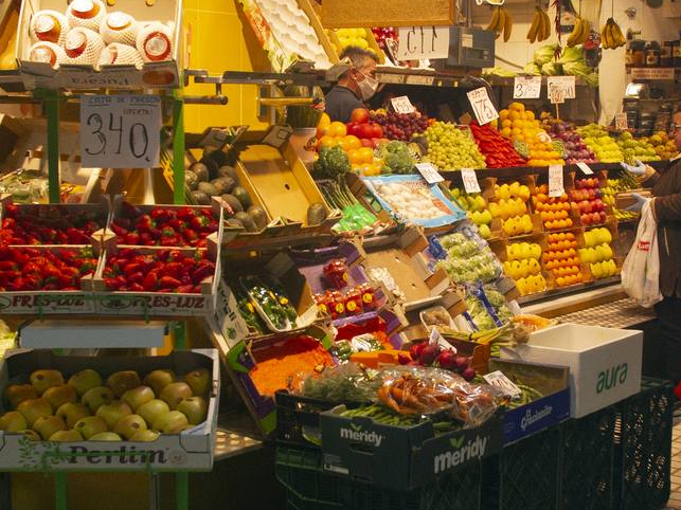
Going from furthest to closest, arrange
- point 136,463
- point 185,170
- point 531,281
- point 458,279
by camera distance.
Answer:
point 531,281, point 458,279, point 185,170, point 136,463

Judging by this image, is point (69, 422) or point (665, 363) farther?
point (665, 363)

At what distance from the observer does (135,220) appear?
14.2 feet

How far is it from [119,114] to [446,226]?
105 inches

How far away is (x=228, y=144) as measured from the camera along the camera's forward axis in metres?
5.26

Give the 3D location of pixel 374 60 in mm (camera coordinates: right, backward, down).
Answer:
(208, -6819, -1184)

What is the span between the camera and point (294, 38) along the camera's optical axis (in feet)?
17.2

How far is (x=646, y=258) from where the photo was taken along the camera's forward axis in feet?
22.4

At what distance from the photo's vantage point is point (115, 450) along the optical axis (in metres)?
3.52

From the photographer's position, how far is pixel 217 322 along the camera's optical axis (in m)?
4.41

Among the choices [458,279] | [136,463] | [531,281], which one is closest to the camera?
[136,463]

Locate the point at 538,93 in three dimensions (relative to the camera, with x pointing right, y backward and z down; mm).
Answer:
(1593, -8964, -1299)

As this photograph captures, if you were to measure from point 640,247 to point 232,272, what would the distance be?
2.95m

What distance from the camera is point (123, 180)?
5.13 metres

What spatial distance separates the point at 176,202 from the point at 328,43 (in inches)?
48.5

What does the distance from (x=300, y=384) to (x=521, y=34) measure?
6756 millimetres

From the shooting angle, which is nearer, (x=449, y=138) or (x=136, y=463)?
(x=136, y=463)

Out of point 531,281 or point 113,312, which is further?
point 531,281

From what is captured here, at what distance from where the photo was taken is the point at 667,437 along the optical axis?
5.17 metres

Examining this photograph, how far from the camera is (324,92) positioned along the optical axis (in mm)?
7344

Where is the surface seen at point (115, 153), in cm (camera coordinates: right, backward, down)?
(-84, -424, -38)

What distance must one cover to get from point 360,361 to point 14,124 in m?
2.39

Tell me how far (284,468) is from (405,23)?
2.78 m
